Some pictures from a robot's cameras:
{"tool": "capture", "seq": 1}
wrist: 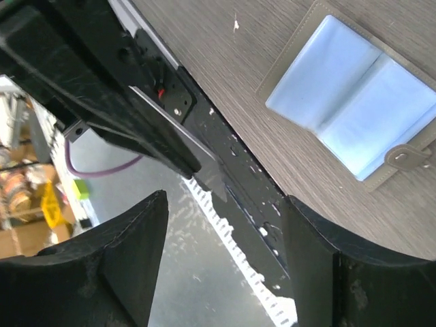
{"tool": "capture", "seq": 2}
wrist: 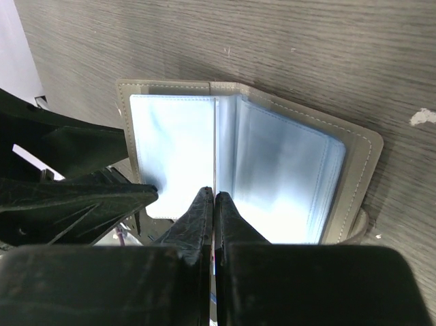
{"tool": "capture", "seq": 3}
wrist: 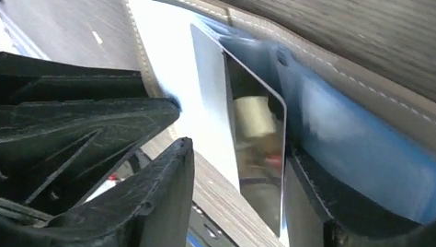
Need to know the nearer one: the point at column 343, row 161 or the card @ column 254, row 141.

the point at column 343, row 161

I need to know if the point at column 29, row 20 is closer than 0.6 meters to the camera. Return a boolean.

true

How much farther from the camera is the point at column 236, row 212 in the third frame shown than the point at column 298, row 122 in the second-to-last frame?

0.096 meters

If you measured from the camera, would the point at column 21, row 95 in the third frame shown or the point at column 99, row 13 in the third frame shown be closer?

the point at column 21, row 95 in the third frame shown

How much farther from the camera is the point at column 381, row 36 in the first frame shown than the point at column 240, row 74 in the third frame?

0.121 meters

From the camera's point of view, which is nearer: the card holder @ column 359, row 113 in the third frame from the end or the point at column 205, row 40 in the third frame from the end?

the card holder @ column 359, row 113 in the third frame from the end

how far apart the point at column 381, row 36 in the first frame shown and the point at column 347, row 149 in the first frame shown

~0.105 meters

